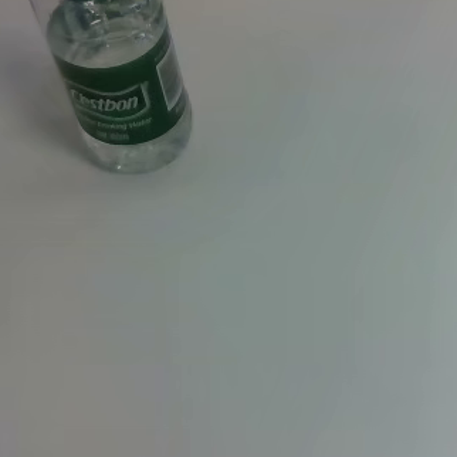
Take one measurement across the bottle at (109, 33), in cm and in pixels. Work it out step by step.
Physical span ≈ 5.6 cm
Opposite edges: (53, 53), (165, 14)
Span in pixels = √((165 - 53)² + (53 - 14)²) = 119 px
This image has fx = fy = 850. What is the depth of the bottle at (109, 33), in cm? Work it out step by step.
Distance from the camera = focal length · physical span / span in pixels = 850 · 5.6 / 119 = 40.0 cm
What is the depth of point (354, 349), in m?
0.40
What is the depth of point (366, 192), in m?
0.46
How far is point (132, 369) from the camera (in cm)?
39.7
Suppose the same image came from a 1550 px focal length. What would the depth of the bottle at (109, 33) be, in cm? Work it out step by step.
Distance from the camera = focal length · physical span / span in pixels = 1550 · 5.6 / 119 = 72.9 cm
